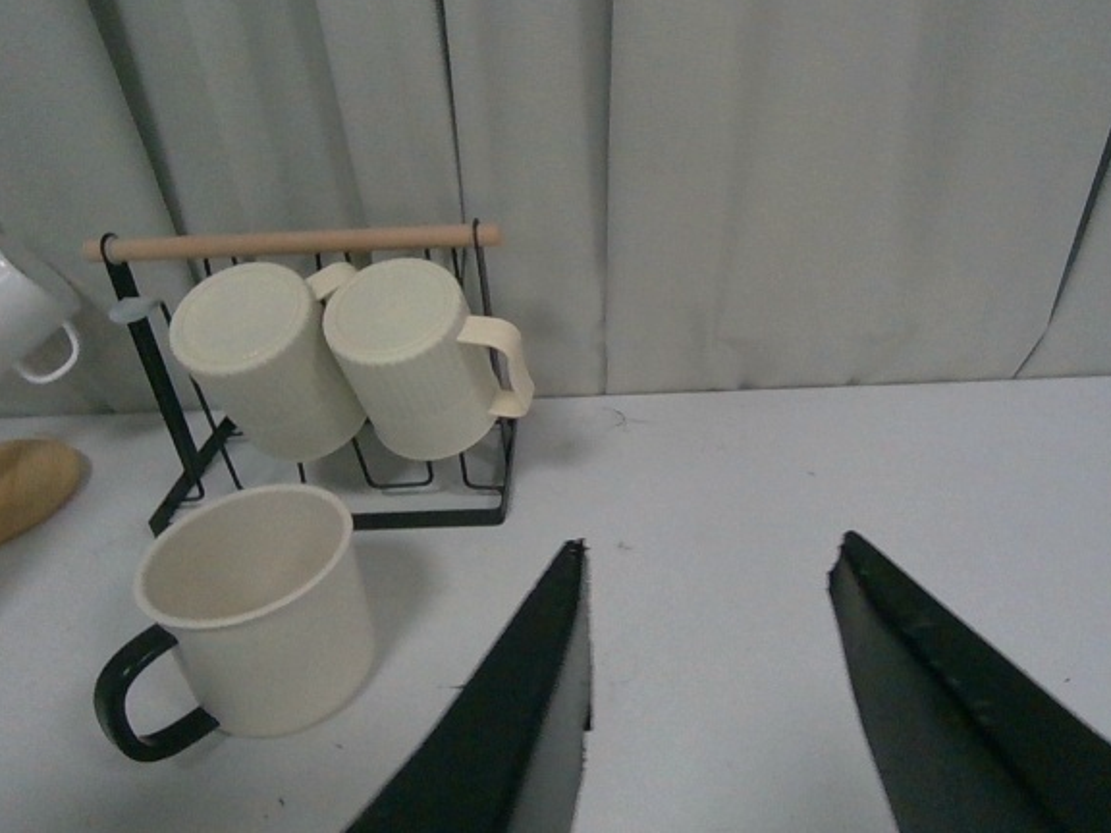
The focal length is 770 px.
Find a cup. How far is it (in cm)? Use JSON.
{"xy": [251, 587], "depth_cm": 40.2}
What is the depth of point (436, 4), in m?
0.44
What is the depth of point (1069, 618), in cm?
42.0
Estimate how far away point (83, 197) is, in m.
0.50
